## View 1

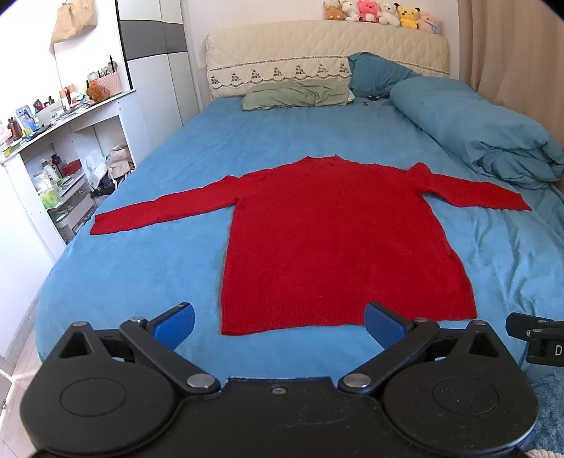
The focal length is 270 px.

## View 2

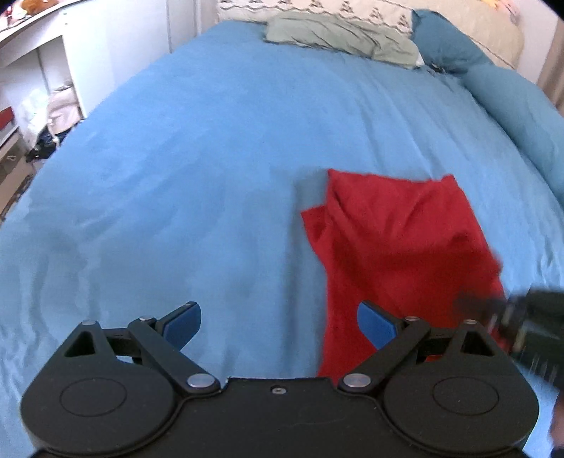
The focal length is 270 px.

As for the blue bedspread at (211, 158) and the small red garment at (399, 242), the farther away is the blue bedspread.
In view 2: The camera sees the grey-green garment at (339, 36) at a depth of 78.7 cm.
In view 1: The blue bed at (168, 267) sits 44.6 cm from the camera.
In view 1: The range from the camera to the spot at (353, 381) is 5.8 cm.
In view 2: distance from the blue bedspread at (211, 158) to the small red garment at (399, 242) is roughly 24.4 cm
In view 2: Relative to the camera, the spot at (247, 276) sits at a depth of 24.3 cm.
